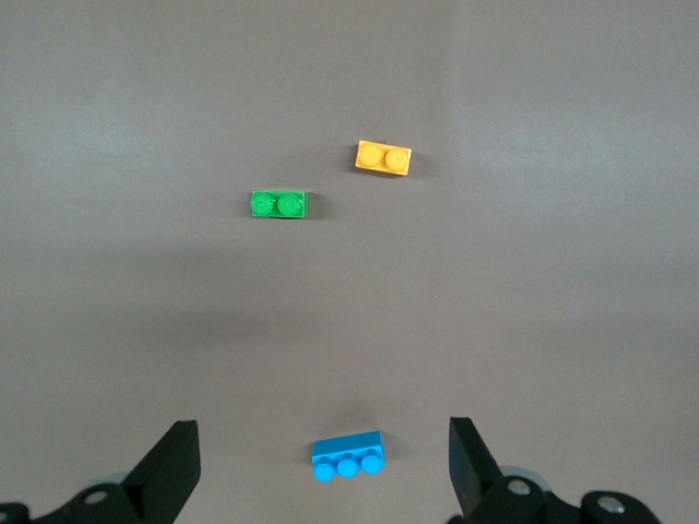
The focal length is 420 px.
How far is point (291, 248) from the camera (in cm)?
55.3
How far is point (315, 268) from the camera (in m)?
0.556
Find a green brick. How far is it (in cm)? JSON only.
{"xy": [277, 205], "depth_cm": 49.5}
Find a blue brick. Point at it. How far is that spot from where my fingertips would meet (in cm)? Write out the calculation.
Where the fingertips would meet: at (326, 426), depth ≈ 16.4 cm
Blue brick: at (346, 455), depth ≈ 55.6 cm
Ahead = object depth − fingertip depth = 55.6 − 16.4 = 39.2 cm
Right of the fingertips ≈ 0.2 cm
Down from the fingertips ≈ 18.7 cm
Straight-line distance = √(ahead² + right² + down²) = √(39.2² + 0.2² + 18.7²) = 43.4 cm
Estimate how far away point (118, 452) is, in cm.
60.2
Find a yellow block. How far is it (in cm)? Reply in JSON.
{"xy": [382, 158], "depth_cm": 49.8}
